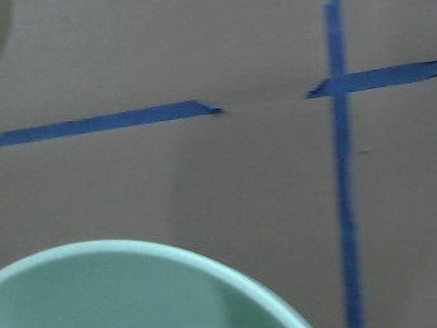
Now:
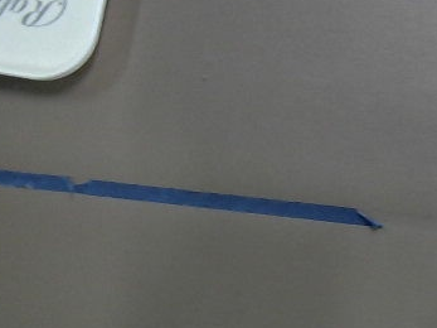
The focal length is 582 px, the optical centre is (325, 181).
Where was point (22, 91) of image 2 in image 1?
out of view
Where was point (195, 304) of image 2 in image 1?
[87, 223]
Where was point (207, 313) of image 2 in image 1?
[97, 229]
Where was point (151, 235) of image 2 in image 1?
[48, 169]
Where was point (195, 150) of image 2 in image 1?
[67, 85]
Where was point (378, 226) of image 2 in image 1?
[219, 111]
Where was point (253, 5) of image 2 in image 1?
out of view
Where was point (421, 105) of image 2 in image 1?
out of view
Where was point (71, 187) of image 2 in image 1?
out of view
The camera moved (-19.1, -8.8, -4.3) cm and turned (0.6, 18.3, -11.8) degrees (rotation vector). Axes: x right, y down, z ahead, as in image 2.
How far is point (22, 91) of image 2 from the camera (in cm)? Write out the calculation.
Same point in image 1: out of view, so can't triangulate
Depth ≈ 37.6 cm
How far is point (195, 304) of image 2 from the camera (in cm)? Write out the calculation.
Same point in image 1: (87, 223)
Lens distortion: small
With the camera's turn undone = (87, 223) rotated by (-0.6, -18.3, 11.8) degrees = (-177, 156)
Disparity in x = -177 − 195 = -372 px
Pixels from centre = -177 − 325 = -502 px
Depth = (focal length × move right − pixels from centre × move ahead) / disparity = (582 × (-19.1) − (-502) × (-4.3)) / (-372) = (-11116.2 − 2158.6) / (-372) = -13274.8 / (-372) = 35.7 cm
